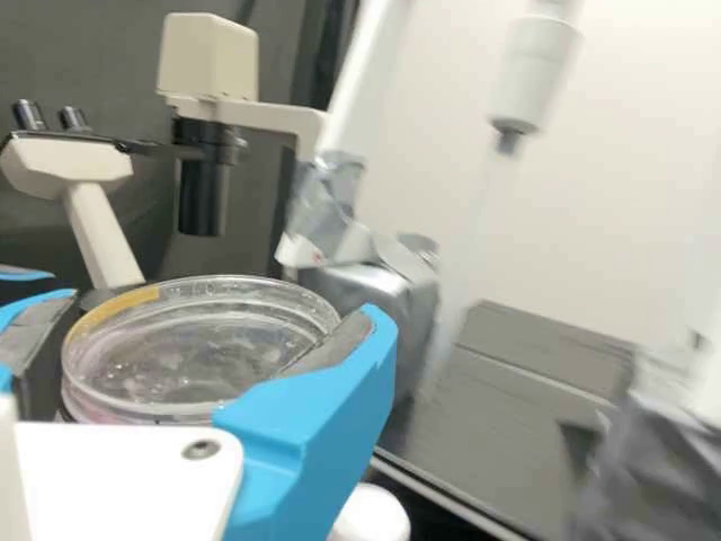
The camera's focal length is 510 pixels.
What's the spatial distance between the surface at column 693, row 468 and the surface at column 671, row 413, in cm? 2.3 cm
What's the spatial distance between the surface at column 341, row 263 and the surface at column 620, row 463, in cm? 25.0 cm
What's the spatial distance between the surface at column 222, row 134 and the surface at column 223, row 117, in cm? 2.2 cm
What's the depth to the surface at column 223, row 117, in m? 0.464 m
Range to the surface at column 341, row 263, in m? 0.415 m
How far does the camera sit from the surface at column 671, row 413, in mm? 205 mm
